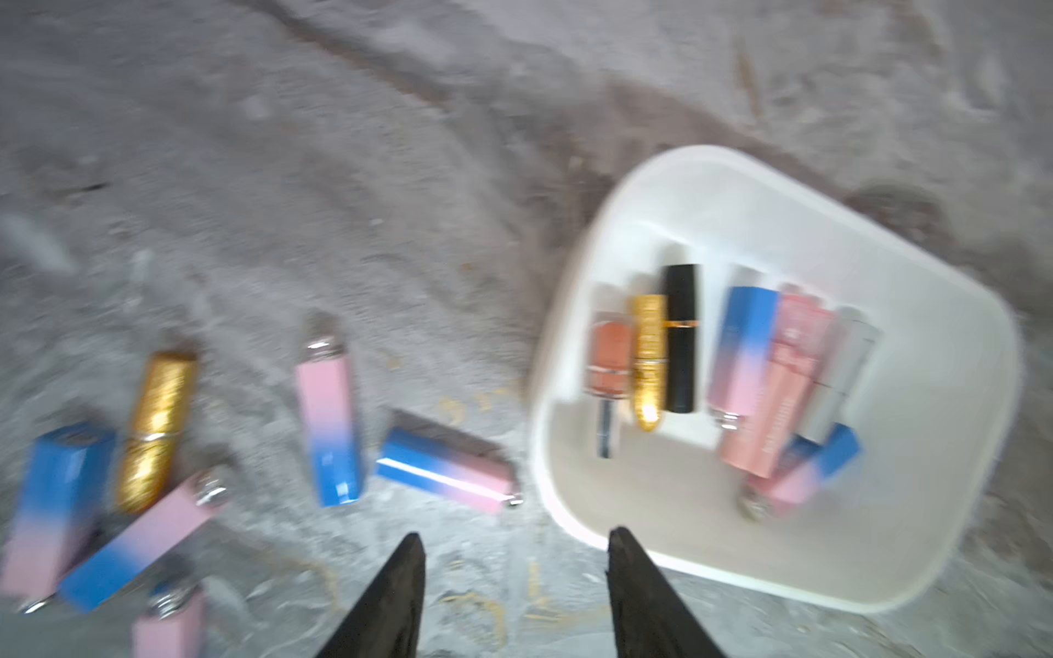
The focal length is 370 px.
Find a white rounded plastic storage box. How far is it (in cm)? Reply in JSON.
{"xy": [703, 206], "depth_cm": 18.9}
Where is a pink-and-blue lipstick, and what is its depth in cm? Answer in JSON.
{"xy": [418, 462], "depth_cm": 18.6}
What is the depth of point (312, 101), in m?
0.18
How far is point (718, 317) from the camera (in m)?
0.23
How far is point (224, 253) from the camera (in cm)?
17.8
